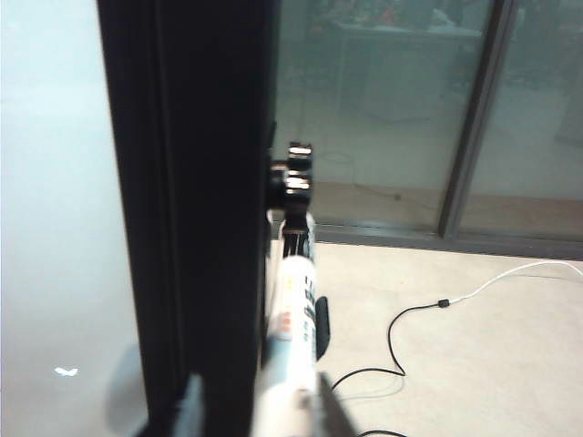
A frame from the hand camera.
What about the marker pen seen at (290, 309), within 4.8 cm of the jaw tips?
Yes.
